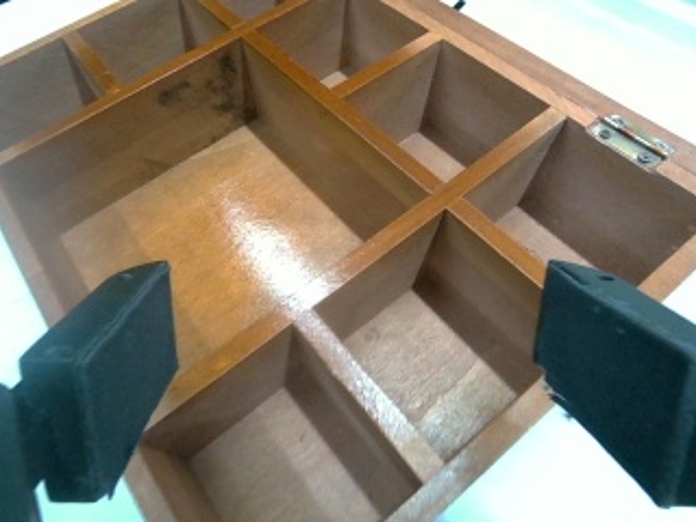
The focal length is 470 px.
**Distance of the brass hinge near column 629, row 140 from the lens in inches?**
around 6.8 inches

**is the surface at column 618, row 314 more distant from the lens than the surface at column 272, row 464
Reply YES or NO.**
NO

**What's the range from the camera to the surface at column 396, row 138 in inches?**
around 9.2 inches

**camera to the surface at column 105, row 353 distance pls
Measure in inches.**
around 2.6 inches

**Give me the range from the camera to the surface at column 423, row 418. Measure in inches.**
around 6.7 inches

